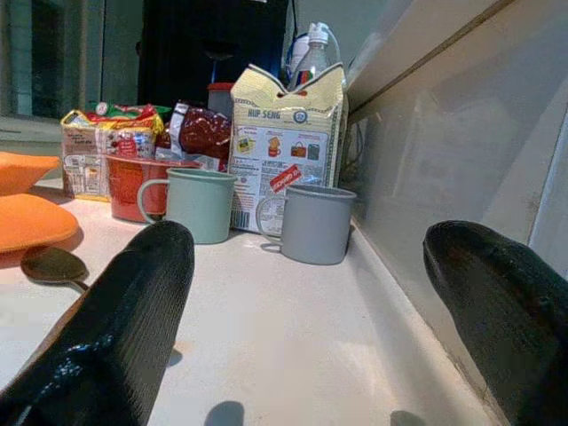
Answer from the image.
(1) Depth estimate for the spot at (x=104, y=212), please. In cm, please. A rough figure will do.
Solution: About 51 cm
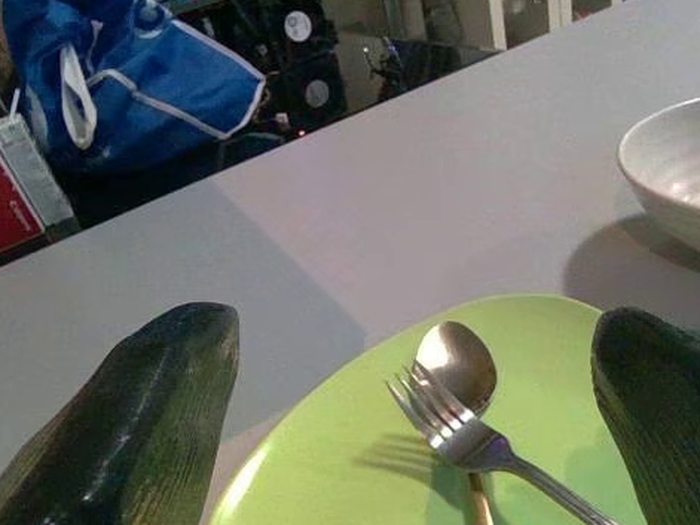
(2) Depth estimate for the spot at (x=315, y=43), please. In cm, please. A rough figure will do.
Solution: About 102 cm
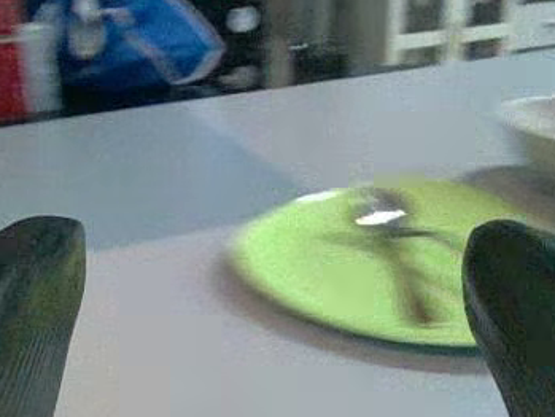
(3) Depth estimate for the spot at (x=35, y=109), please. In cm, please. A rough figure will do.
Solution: About 86 cm
